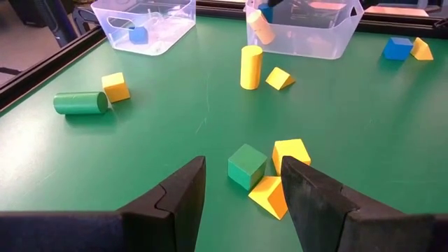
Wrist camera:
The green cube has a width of thirty-nine millimetres.
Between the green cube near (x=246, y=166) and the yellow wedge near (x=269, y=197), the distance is thirty-seven millimetres.
